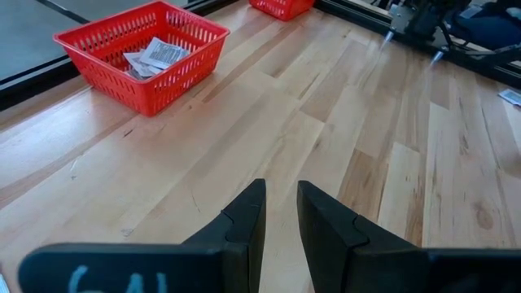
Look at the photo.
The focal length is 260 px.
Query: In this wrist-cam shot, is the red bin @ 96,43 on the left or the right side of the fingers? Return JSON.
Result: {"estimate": "left"}
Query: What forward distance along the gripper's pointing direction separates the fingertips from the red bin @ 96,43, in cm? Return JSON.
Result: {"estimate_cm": 21.7}
